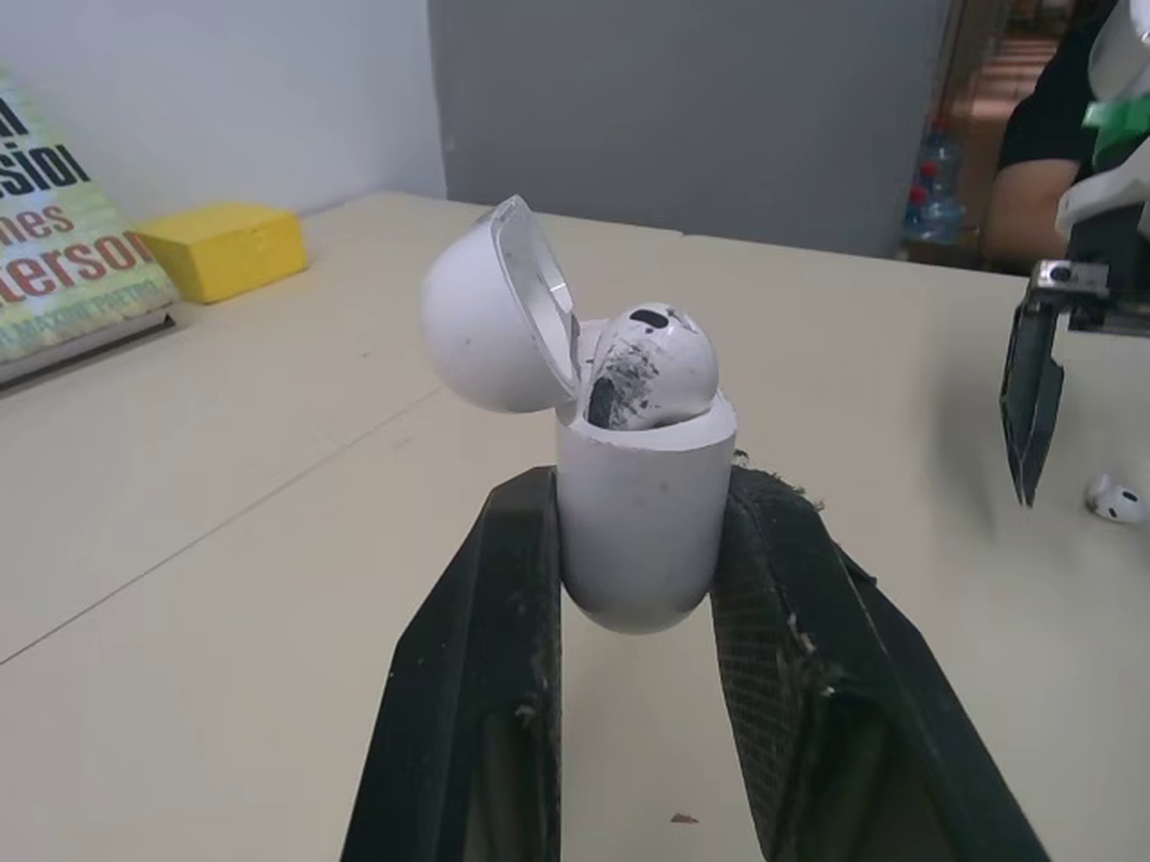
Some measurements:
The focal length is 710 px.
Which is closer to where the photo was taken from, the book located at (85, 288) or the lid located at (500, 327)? the lid
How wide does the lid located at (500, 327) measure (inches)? 0.7 inches or so.
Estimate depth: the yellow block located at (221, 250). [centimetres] I'd say 53.0 centimetres.
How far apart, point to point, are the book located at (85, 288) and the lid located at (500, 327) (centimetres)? Around 50.6 centimetres.
